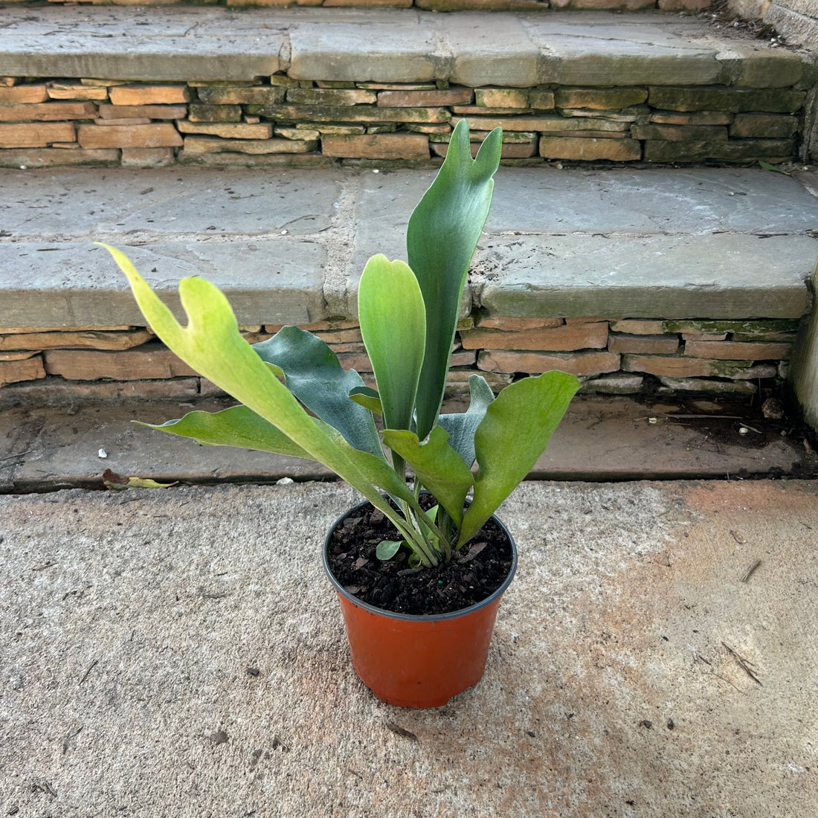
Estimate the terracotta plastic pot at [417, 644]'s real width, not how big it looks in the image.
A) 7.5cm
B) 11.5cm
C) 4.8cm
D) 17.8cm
D) 17.8cm
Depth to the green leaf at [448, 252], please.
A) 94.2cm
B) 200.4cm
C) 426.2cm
A) 94.2cm
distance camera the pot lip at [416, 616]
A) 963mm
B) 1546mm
A) 963mm
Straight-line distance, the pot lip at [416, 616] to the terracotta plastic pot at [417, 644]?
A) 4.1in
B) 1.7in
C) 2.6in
B) 1.7in
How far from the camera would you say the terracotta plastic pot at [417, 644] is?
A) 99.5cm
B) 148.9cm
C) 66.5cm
A) 99.5cm
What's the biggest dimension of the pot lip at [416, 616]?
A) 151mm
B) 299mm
A) 151mm
